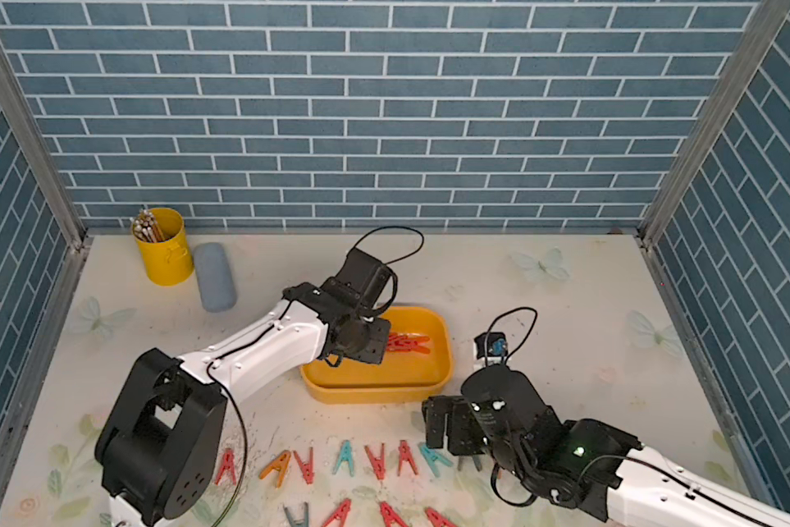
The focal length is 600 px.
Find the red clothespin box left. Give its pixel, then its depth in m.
(341, 510), 0.866 m
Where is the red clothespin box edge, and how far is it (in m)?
(439, 523), 0.859 m
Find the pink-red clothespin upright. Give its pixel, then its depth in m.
(404, 454), 0.917 m
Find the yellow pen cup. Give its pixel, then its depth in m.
(168, 261), 1.081 m
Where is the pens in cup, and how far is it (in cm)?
(145, 228), 99.7 cm
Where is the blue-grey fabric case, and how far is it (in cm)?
(213, 275), 112.9 cm
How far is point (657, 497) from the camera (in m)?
0.52
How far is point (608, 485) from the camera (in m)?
0.54
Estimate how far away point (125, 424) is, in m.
0.54
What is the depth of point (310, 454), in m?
0.93
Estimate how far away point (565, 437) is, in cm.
60.0
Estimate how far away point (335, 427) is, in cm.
95.8
